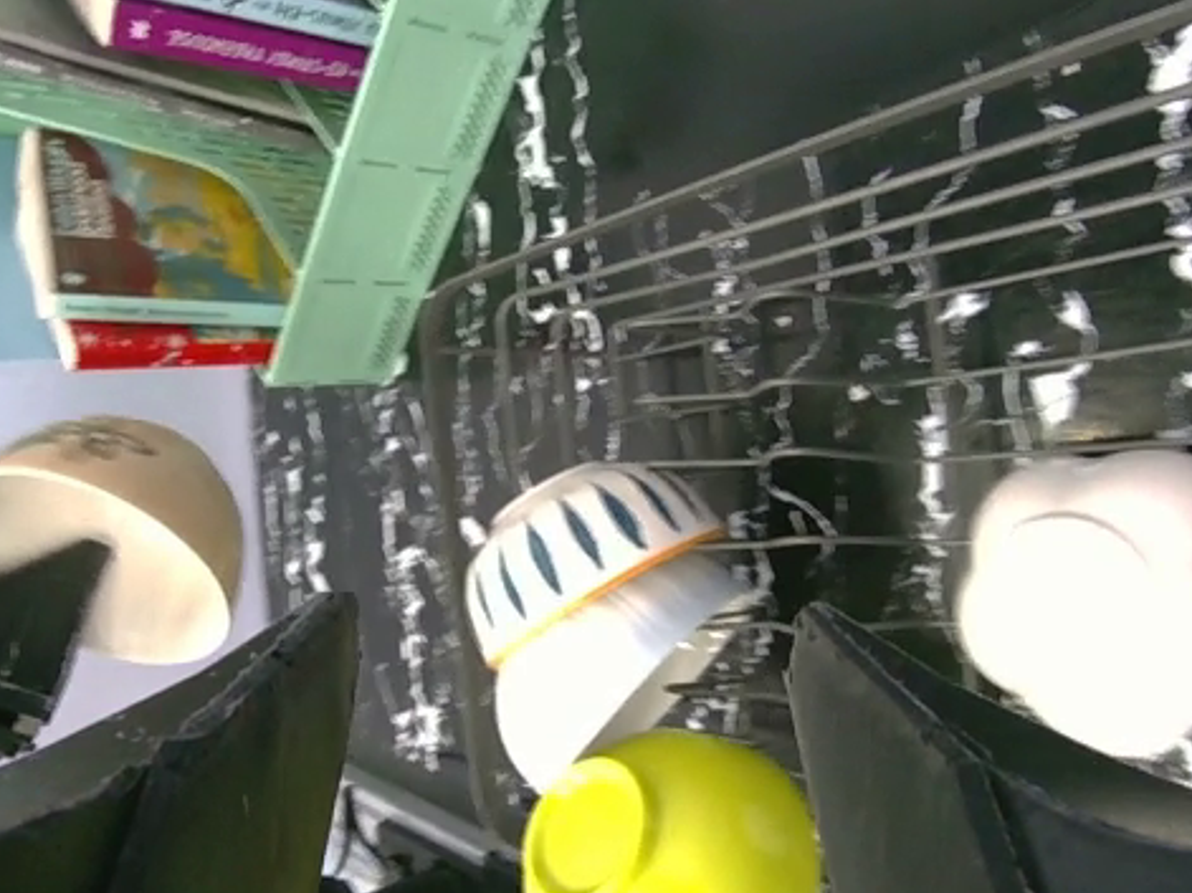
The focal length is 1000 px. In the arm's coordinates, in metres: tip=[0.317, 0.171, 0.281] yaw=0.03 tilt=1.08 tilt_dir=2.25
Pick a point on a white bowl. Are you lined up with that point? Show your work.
White bowl: pixel (1119, 605)
Where the gripper would land if lowered vertically: (1113, 512)
Gap right in the image ~ 0.005 m
Gap up in the image ~ -0.025 m
Image right, in the arm's axes = (cos(yaw), sin(yaw)) = (cos(0.03), sin(0.03)) = (1.000, 0.030)
Image up, in the arm's axes = (-sin(yaw), cos(yaw)) = (-0.030, 1.000)
Move = gap right * image right + gap up * image up = 0.005 * (1.000, 0.030) + (-0.025) * (-0.030, 1.000) = (0.006, -0.025) m
New position = tip + move = (0.317, 0.171) + (0.006, -0.025) = (0.323, 0.146) m
Length of the move = sqrt(0.006**2 + (-0.025)**2) = 0.026 m
Lined up (within 0.02 m)? 0.026 >= 0.02, so no
